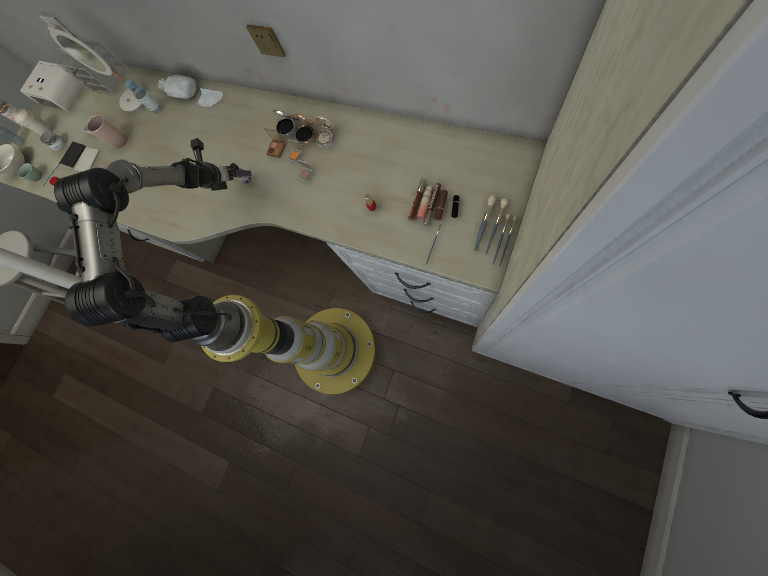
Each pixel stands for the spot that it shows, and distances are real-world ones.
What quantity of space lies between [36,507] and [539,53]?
296.7cm

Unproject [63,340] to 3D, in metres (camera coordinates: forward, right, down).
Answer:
(2.050, -1.932, 0.317)

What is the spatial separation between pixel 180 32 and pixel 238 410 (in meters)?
1.588

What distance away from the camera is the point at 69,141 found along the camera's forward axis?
4.420 ft

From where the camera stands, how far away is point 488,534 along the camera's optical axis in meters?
1.408

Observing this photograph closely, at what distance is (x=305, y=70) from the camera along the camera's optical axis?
1053 mm

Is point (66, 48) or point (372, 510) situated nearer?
point (66, 48)

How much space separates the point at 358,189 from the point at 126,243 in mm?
1892

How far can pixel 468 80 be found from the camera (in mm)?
872

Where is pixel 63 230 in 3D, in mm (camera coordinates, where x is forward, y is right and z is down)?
(2104, -1984, -356)

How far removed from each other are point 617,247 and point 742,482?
1.318m

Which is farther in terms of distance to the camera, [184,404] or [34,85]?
[184,404]

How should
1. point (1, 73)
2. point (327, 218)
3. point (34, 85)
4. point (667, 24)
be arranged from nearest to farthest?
point (667, 24), point (327, 218), point (34, 85), point (1, 73)

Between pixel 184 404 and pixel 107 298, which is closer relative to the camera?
pixel 107 298

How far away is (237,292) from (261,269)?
185 millimetres

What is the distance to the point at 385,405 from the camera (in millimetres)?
1611

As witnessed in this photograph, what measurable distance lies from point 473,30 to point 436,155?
329mm

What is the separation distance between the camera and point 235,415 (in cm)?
173.5

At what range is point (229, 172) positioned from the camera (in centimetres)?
97.2

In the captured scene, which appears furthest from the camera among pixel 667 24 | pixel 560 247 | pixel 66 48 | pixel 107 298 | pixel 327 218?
pixel 66 48

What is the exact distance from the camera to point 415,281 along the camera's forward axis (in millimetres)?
1117

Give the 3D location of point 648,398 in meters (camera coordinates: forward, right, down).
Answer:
(0.963, 0.749, 0.313)

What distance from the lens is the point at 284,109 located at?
1.182 metres
